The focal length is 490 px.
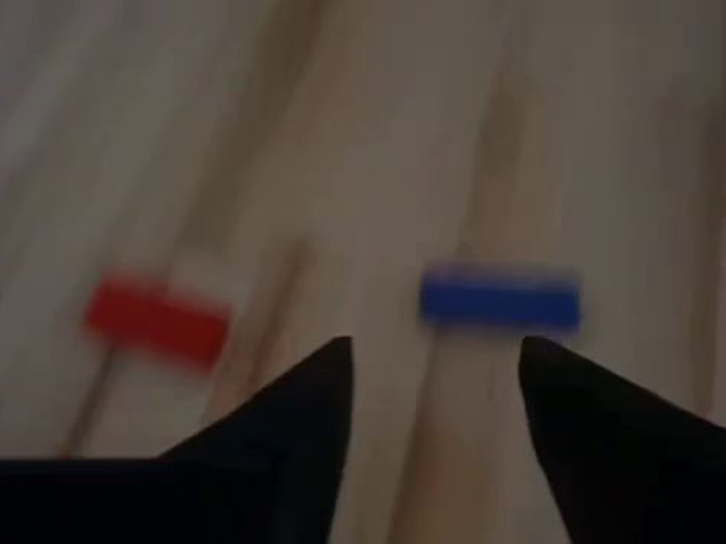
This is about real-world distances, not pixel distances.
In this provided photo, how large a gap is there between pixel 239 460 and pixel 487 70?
281 mm

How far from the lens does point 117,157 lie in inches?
10.34

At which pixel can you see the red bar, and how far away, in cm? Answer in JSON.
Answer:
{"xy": [156, 321], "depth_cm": 22.0}

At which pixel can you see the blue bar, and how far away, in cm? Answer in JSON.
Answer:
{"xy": [496, 296], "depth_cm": 22.5}

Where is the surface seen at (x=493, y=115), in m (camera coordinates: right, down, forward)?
(0.075, -0.089, 0.274)

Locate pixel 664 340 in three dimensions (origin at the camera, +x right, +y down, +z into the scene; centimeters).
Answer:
(15.1, 3.4, 23.4)

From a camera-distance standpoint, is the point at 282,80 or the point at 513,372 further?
the point at 282,80

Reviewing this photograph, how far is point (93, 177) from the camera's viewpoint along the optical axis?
0.26 meters

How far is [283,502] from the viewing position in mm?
62

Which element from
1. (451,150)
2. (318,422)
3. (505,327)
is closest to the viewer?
(318,422)

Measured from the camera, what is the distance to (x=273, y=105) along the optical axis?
0.27m

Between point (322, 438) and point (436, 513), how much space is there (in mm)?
158

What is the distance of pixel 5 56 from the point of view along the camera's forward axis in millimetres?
282

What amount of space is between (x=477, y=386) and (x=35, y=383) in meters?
0.20

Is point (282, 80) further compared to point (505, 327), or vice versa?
point (282, 80)

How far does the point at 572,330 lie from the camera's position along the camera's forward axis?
223 millimetres

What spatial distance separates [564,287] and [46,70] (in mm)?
300

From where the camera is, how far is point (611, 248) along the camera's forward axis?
0.817ft

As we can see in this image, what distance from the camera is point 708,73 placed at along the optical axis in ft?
0.94
